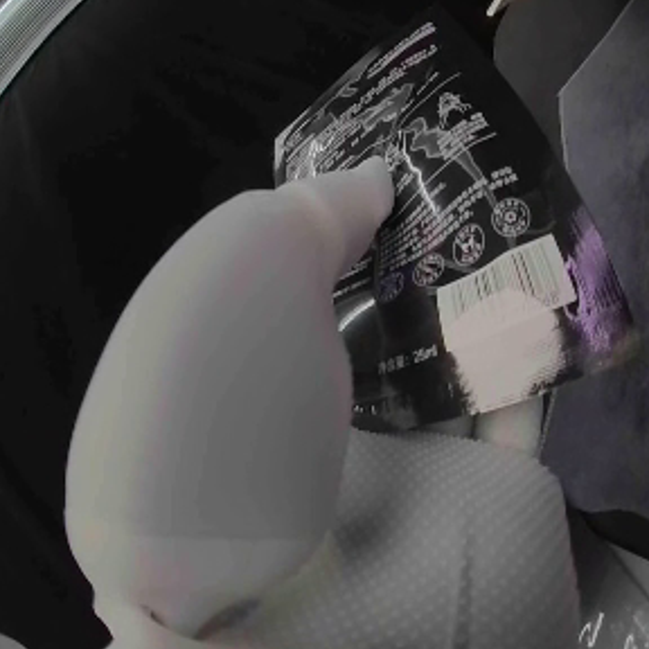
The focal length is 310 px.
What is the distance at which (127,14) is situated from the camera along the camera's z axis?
0.75 m

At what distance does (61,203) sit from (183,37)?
23.39 inches

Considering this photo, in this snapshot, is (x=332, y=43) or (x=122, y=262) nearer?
(x=122, y=262)

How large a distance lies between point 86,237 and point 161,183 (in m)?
0.23

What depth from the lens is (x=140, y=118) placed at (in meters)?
0.69

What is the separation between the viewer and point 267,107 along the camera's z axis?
0.73m

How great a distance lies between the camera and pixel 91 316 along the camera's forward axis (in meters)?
0.59

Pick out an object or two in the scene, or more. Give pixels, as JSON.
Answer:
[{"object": "packet", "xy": [442, 201]}]

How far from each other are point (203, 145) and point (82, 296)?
17.50 inches

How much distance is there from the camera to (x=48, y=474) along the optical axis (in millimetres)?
529

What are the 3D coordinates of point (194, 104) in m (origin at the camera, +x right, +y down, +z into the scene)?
(-0.365, -0.490, 0.710)

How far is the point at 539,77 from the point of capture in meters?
0.30

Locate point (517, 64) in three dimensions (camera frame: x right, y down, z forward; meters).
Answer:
(0.338, -0.332, 0.376)

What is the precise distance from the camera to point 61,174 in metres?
0.63

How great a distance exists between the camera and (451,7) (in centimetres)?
79.8

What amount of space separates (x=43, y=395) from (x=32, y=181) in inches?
21.01

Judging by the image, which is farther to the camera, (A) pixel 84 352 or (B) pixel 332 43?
(B) pixel 332 43
